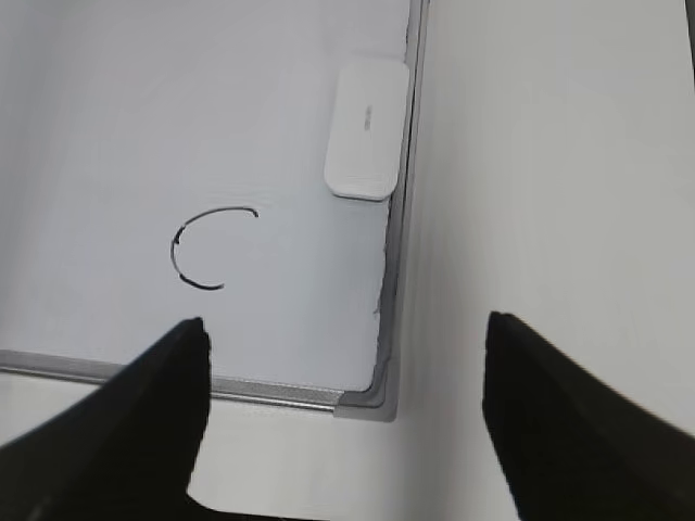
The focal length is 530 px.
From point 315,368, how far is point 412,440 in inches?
3.58

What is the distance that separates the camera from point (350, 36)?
50.7 cm

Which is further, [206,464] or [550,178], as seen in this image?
[550,178]

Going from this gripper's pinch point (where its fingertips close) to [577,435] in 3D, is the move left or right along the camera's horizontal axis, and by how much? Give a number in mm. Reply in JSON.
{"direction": "right", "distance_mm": 35}

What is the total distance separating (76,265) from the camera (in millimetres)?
444

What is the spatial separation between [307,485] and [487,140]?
325mm

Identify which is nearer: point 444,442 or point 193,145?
point 444,442

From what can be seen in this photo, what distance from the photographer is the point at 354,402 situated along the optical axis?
403mm

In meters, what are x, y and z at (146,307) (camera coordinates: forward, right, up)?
(0.433, -0.165, -0.054)

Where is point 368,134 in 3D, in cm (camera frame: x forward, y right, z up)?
(45.8, 1.6, 9.2)

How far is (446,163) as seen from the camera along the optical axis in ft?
1.565

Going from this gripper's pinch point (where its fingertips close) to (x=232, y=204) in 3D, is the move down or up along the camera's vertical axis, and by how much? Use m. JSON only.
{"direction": "up", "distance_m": 0.057}

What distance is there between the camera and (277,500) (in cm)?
39.5

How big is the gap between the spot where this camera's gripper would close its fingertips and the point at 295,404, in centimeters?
30.5

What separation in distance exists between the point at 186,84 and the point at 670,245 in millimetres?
449

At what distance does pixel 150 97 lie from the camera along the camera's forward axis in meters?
0.491

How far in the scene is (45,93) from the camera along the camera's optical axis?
0.493m

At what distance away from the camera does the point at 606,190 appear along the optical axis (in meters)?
0.468

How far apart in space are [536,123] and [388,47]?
154mm

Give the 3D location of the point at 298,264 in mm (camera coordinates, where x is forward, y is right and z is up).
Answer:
(442, -43, -20)

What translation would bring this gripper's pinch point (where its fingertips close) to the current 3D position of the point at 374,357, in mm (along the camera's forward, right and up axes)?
(297, 20, -66)

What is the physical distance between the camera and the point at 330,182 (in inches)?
17.76

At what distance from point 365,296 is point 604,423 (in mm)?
356

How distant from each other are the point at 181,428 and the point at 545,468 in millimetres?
66
